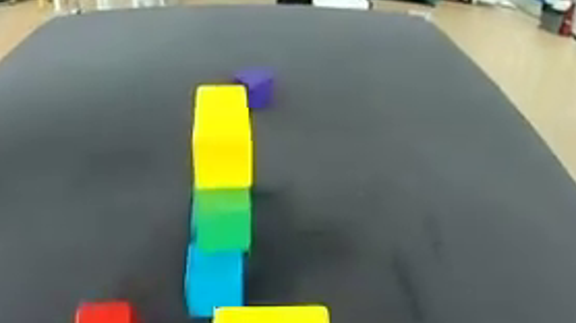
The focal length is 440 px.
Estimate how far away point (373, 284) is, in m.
0.26
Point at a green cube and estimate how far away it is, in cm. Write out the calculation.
Location: (220, 212)
Edge pixels: (220, 191), (220, 251)
Size in pixels = 251 - 191 = 60 px
True size ≈ 3.2 cm
Depth = focal length × true size / size in pixels = 440 × 3.2 / 60 = 23.5 cm
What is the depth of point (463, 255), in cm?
28.4
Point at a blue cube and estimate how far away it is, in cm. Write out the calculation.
Location: (216, 274)
Edge pixels: (185, 281), (243, 281)
Size in pixels = 243 - 185 = 58 px
True size ≈ 3.1 cm
Depth = focal length × true size / size in pixels = 440 × 3.1 / 58 = 23.5 cm
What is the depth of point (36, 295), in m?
0.24
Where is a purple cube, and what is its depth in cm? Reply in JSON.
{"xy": [257, 81], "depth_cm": 40.3}
